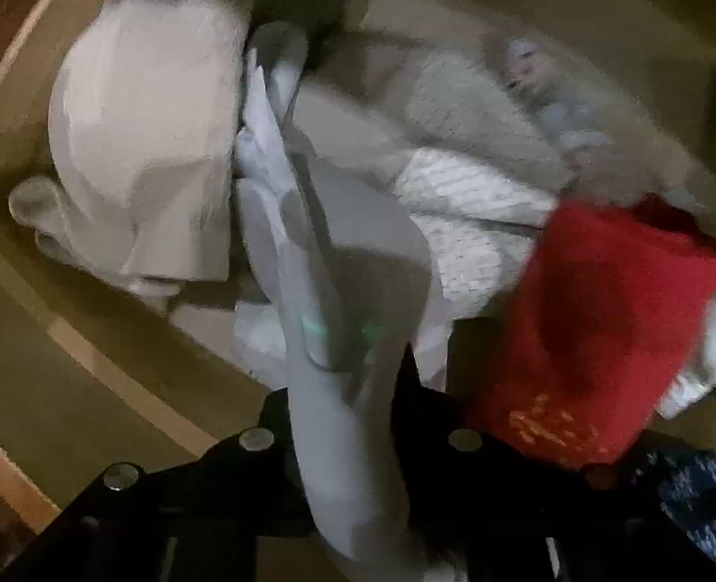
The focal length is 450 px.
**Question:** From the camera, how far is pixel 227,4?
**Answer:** 0.132 m

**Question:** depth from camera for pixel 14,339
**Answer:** 0.114 m

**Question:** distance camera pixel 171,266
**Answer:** 0.146 m

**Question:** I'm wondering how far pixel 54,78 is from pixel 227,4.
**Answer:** 0.124 m

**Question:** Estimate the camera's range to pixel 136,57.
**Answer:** 0.133 m

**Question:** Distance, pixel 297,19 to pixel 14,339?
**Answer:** 0.176 m

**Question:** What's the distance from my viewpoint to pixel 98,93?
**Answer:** 0.135 m

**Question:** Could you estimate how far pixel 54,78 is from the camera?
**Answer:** 0.178 m

